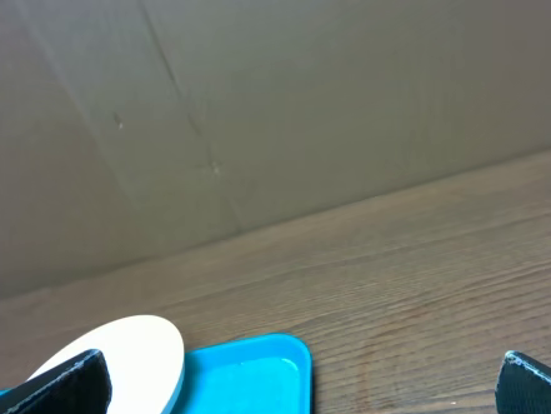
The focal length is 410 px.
The gap between the jaw tips and the white plate located at (125, 357) is about thirty-nine centimetres.
